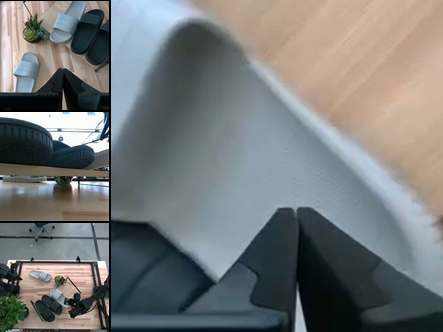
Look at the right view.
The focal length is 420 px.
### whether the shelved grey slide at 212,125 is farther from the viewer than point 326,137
Yes.

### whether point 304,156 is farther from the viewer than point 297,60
No.

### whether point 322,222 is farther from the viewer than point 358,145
No.

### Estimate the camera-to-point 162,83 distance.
185 millimetres.

